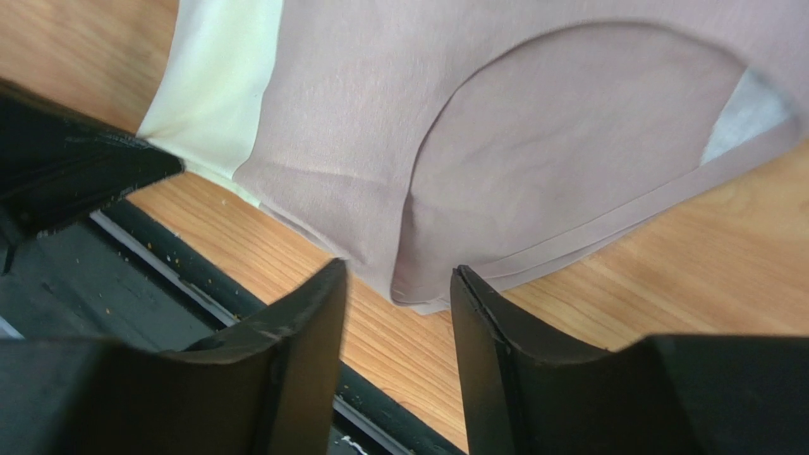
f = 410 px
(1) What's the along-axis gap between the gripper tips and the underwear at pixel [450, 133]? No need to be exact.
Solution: About 7 cm along the axis.
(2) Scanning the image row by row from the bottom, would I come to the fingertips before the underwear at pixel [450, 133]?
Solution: Yes.
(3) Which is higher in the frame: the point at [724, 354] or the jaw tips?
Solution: The jaw tips are higher in the frame.
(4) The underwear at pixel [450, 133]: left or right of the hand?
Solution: Right.
